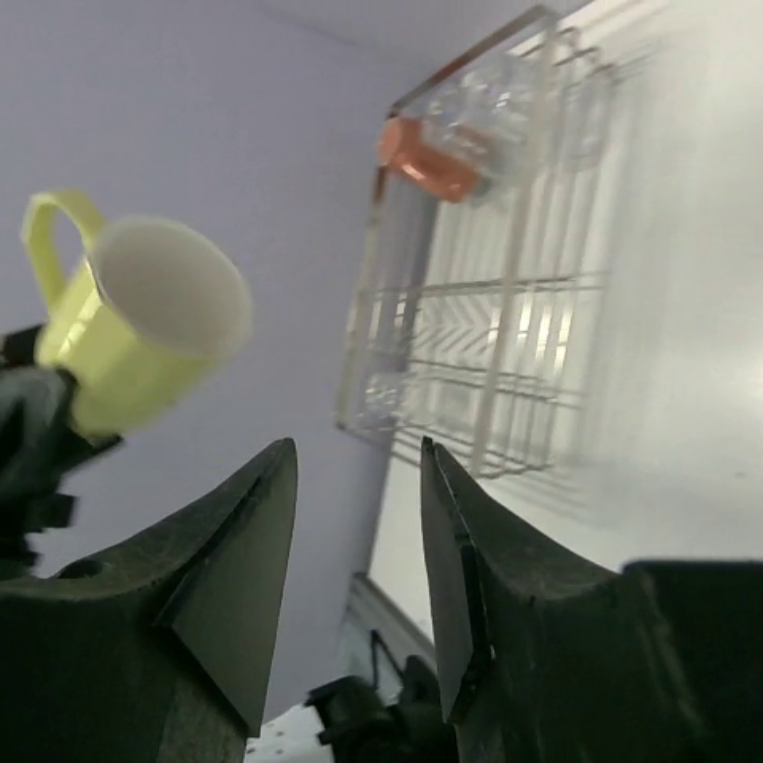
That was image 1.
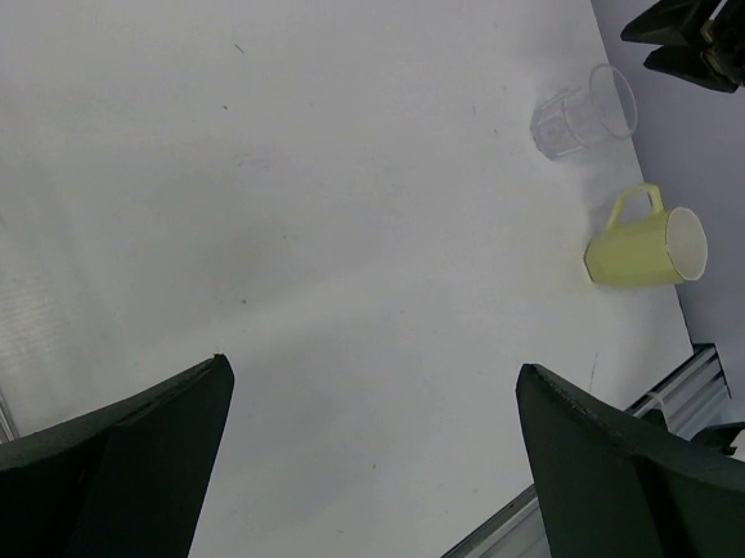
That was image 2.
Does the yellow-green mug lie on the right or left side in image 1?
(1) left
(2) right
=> 1
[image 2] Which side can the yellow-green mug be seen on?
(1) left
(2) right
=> 2
